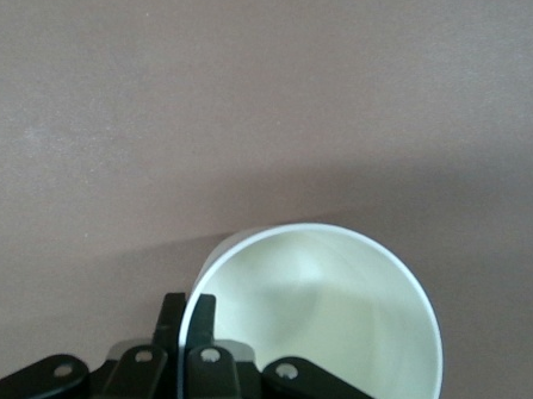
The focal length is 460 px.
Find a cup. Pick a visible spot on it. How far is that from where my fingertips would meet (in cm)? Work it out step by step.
Where the fingertips would meet: at (188, 338), depth ~ 16.4 cm
Cup: at (315, 292), depth ~ 20.3 cm
Ahead = object depth - fingertip depth = 20.3 - 16.4 = 3.9 cm
Right of the fingertips ~ 5.4 cm
Down from the fingertips ~ -0.5 cm
Total distance = sqrt(ahead**2 + right**2 + down**2) = sqrt(3.9**2 + 5.4**2 + (-0.5)**2) = 6.7 cm
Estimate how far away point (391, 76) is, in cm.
22.2
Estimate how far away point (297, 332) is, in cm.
20.4
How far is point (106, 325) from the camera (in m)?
0.224
